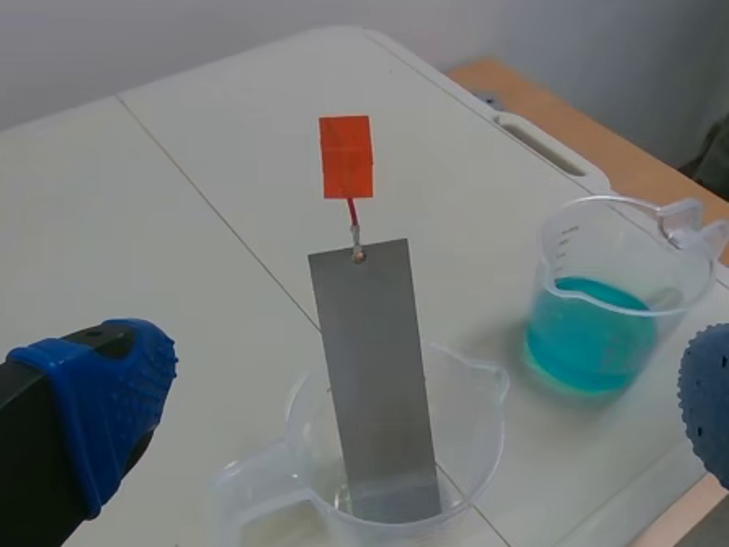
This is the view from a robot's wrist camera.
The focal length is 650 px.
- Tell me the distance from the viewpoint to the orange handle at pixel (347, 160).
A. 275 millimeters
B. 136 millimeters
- A
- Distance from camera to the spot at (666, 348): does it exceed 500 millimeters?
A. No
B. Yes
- A
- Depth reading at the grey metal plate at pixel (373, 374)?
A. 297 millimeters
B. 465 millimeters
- A
